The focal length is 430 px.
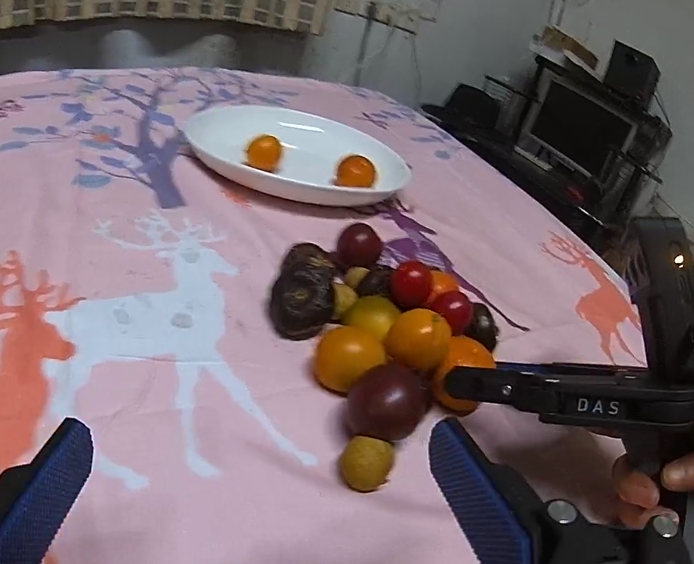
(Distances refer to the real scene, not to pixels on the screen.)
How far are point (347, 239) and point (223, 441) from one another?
7.22 inches

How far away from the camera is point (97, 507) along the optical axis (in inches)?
5.46

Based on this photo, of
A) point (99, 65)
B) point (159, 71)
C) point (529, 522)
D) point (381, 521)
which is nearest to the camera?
point (529, 522)

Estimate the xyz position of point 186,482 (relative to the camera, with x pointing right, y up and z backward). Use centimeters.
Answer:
(-6.9, -9.1, -16.5)

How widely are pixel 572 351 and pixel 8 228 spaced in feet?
1.608

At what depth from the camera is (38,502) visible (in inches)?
2.45

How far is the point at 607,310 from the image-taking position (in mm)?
442

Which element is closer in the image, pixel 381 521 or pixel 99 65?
pixel 381 521

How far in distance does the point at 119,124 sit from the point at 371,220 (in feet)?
1.078

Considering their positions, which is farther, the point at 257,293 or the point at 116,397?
the point at 257,293

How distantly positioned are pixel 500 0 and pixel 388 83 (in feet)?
2.163

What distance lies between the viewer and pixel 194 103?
21.68 inches

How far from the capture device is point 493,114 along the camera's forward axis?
1.359 m

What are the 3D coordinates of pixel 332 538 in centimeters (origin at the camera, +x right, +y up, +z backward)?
(-0.2, -11.4, -16.7)

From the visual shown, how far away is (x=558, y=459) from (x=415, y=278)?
0.158m

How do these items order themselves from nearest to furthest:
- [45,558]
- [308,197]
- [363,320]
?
[45,558]
[363,320]
[308,197]

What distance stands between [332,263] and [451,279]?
0.089m

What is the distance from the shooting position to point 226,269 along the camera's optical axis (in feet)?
0.968

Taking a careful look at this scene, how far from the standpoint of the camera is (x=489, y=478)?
0.085m

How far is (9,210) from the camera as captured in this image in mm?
262

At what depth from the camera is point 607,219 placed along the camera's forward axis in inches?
43.92

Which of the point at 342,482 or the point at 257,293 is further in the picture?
the point at 257,293

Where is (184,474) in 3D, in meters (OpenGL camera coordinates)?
(-0.071, -0.088, -0.168)
